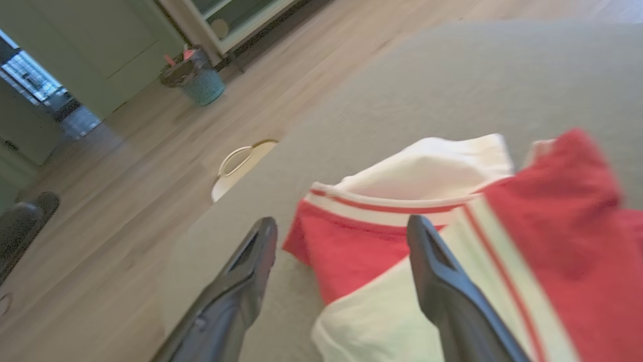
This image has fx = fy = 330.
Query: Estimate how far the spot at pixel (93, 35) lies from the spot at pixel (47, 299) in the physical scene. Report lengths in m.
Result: Close to 1.813 m.
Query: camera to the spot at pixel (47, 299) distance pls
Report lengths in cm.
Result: 129.9 cm.
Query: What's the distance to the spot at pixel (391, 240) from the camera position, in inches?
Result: It's 7.7 in away.
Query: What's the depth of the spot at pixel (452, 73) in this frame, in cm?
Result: 32.5 cm from the camera.
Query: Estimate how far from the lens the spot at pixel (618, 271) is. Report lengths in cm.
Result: Approximately 12.6 cm.
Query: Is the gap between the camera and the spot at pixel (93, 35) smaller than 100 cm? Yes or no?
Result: No.
